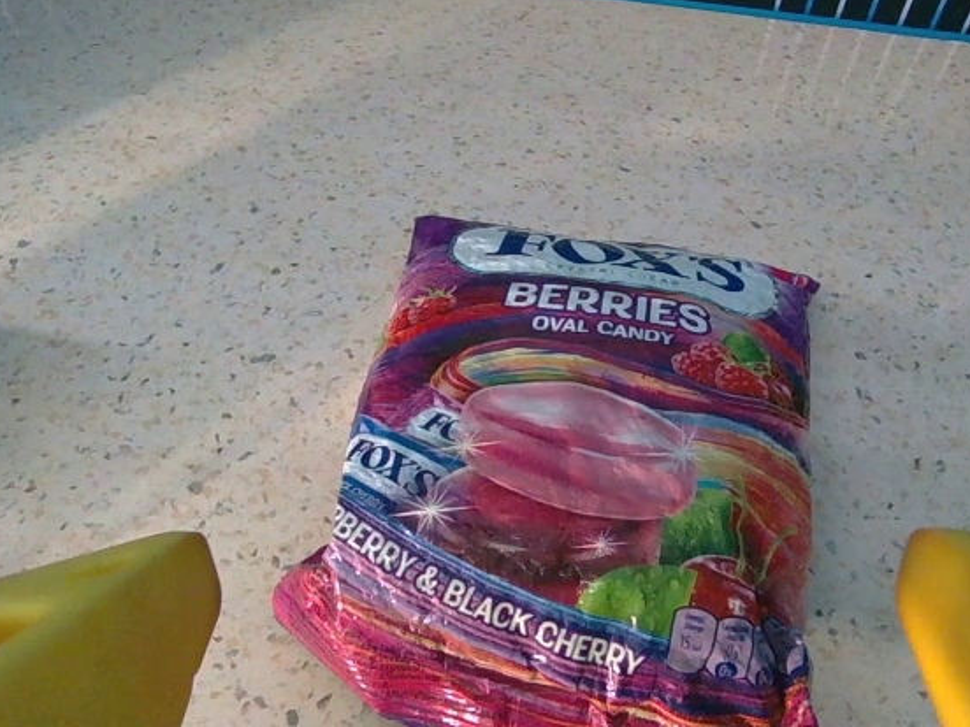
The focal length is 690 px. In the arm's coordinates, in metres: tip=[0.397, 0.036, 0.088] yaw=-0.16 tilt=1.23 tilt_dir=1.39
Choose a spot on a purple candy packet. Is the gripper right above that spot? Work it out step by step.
Purple candy packet: at (596, 482)
Going straight down, the gripper lands at: (540, 677)
Offset right in the picture ≈ 0.011 m
Offset up in the picture ≈ 0.033 m
Picture right, in the arm's axes = (cos(yaw), sin(yaw)) = (cos(-0.16), sin(-0.16)) = (0.987, -0.159)
Picture up, in the arm's axes = (-sin(yaw), cos(yaw)) = (0.159, 0.987)
Move = offset right × picture right + offset up × picture up = 0.011 × (0.987, -0.159) + 0.033 × (0.159, 0.987) = (0.016, 0.031) m
Target = tip + move = (0.397, 0.036) + (0.016, 0.031) = (0.413, 0.067) m
Length of the move = √(0.016² + 0.031²) = 0.035 m
Lined up (within 0.02 m)? 0.035 ≥ 0.02, so no
